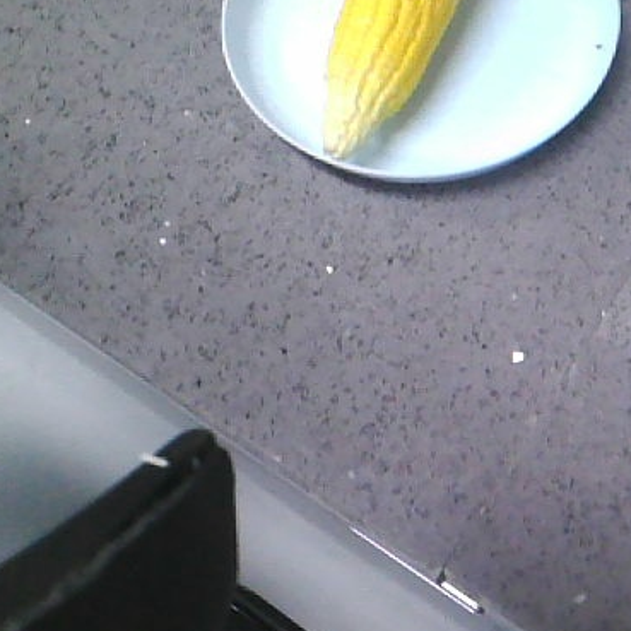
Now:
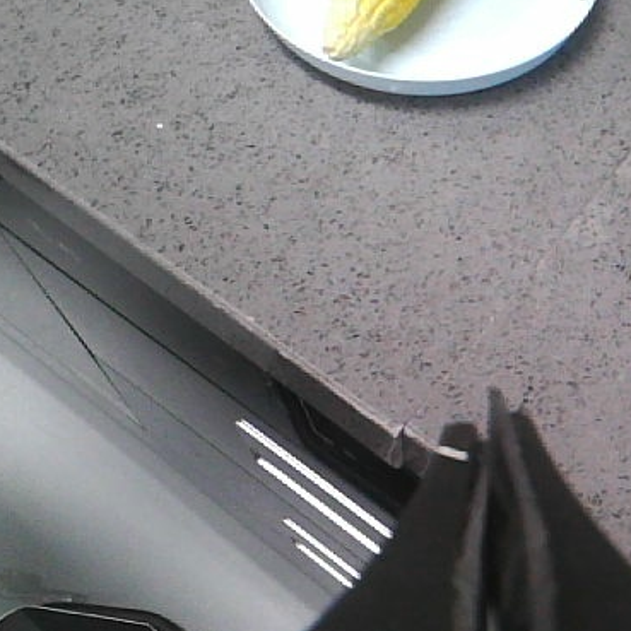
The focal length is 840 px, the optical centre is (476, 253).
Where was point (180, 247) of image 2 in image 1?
[198, 382]
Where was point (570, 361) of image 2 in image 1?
[609, 481]
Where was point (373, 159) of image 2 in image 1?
[388, 261]
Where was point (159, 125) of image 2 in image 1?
[162, 240]
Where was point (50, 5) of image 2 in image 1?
[33, 106]
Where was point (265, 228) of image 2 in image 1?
[283, 352]
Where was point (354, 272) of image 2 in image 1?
[379, 396]
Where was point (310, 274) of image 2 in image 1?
[333, 402]
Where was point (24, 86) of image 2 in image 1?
[18, 206]
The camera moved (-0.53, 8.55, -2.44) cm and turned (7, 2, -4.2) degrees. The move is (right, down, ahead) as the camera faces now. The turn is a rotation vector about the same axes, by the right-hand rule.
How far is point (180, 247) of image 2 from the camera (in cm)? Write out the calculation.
Same point in image 1: (198, 382)
Lens distortion: small
Without the rotation = (198, 382) rotated by (-7, -2, 4.2) degrees = (145, 469)
Shift in y = 469 - 247 = 222 px
Pixels from centre = 469 - 253 = 216 px
Depth = (focal length * move down - pixels from centre * move ahead) / shift = (840 * 8.55 - 216 * (-2.44)) / 222 = (7182 - (-527.04)) / 222 = 7709.04 / 222 = 34.7 cm
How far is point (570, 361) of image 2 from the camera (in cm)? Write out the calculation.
Same point in image 1: (609, 481)
Lens distortion: small
Without the rotation = (609, 481) rotated by (-7, -2, 4.2) degrees = (563, 603)
Shift in y = 603 - 361 = 242 px
Pixels from centre = 603 - 253 = 350 px
Depth = (focal length * move down - pixels from centre * move ahead) / shift = (840 * 8.55 - 350 * (-2.44)) / 242 = (7182 - (-854)) / 242 = 8036 / 242 = 33.2 cm
